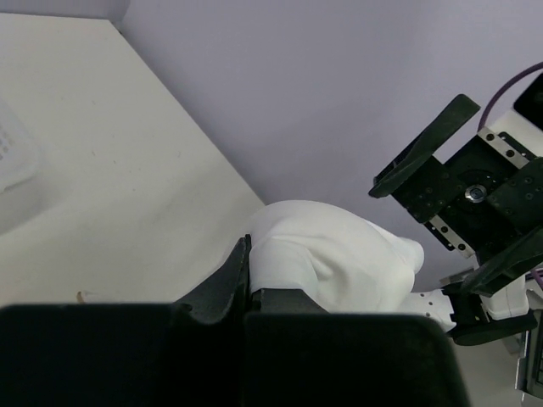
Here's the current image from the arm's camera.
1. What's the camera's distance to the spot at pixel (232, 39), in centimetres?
About 72.9 centimetres.
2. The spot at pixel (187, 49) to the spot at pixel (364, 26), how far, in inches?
About 15.9 inches.
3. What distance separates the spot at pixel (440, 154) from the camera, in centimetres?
About 66.2 centimetres.
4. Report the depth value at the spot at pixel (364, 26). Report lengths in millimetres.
About 625 millimetres.
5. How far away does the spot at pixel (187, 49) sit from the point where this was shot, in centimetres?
About 77.8 centimetres.
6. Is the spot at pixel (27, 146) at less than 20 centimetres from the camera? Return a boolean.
False
